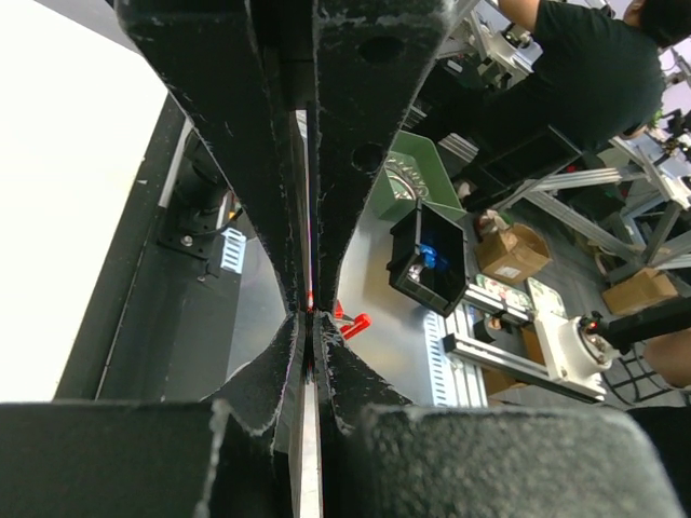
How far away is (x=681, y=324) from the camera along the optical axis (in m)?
0.84

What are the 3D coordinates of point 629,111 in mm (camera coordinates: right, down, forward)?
(990, -514, 1684)

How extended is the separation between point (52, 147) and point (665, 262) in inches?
165.08

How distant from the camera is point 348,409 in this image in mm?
73

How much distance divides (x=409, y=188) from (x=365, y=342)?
39.5cm

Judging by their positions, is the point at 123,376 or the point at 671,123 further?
the point at 671,123

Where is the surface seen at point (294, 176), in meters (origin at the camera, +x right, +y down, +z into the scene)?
(-0.012, -0.020, 0.111)

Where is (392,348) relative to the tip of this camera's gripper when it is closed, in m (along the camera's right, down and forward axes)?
(0.082, 0.118, 0.583)

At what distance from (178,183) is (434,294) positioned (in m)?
0.44

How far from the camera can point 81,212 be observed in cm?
53.3

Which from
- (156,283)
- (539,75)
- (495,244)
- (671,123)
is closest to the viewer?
(156,283)

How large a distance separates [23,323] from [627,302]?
13.295ft

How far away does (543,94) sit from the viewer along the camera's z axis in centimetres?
172.4

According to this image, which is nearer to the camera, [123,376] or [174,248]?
[123,376]

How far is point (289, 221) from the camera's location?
0.394 ft

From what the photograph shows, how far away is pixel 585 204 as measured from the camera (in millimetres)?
3528

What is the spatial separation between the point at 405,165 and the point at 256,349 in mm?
592

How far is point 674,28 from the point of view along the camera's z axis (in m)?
1.57

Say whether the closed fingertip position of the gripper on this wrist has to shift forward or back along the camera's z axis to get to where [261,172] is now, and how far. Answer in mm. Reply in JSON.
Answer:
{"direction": "back", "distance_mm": 42}

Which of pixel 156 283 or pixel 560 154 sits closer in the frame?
pixel 156 283

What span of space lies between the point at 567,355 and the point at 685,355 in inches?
7.39

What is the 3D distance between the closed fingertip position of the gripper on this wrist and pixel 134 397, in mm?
395

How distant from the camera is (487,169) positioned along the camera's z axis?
2.00 m

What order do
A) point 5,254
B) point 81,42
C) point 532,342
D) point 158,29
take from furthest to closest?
point 532,342 → point 81,42 → point 5,254 → point 158,29

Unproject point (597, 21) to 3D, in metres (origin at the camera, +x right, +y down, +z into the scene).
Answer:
(0.829, -0.785, 1.586)

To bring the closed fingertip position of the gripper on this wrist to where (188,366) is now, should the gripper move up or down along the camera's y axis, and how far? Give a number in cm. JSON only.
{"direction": "down", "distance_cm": 10.1}

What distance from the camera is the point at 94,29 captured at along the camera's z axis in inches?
28.90
